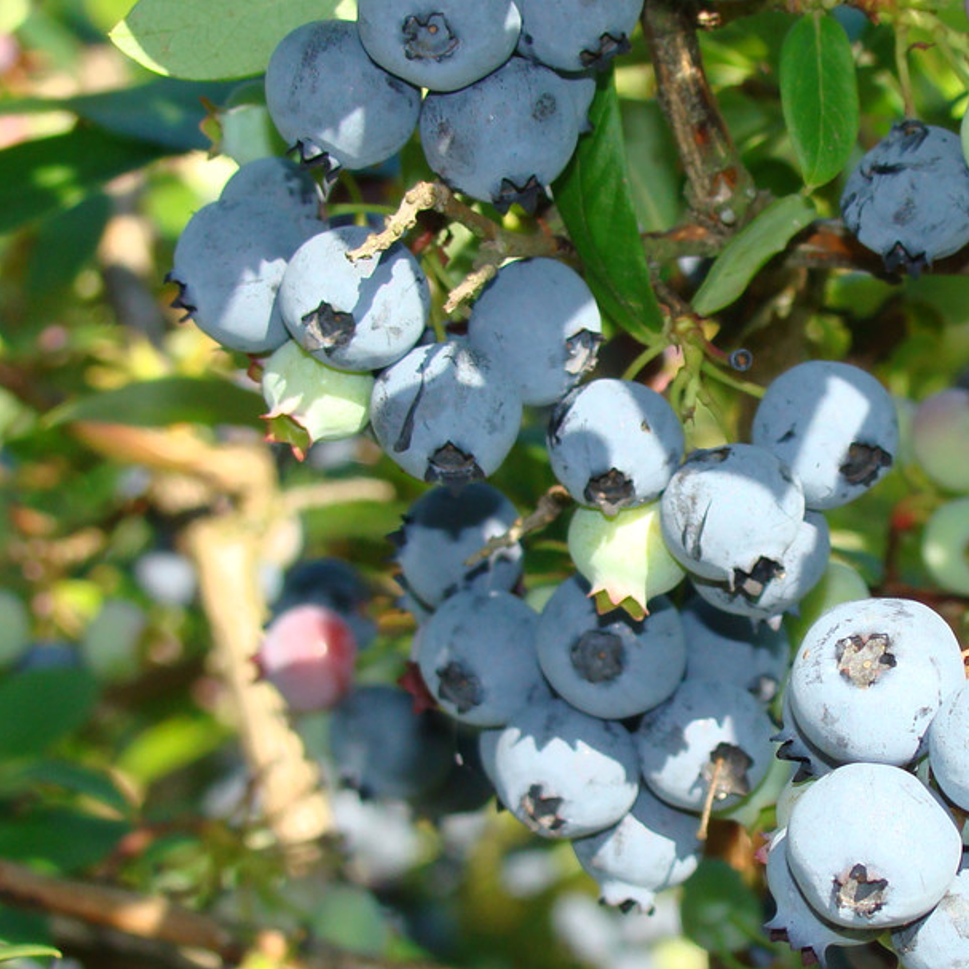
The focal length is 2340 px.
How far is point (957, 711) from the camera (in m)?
0.203
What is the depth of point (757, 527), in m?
0.223
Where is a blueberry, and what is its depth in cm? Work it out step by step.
Location: (872, 679)
Opposite edges: (806, 743), (939, 616)
Size in pixels = sqrt((939 - 806)^2 + (743 - 616)^2) = 184 px
Real size: about 1.6 cm
Distance = focal length * real size / size in pixels = 2340 * 1.6 / 184 = 20.3 cm
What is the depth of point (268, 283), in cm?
23.4
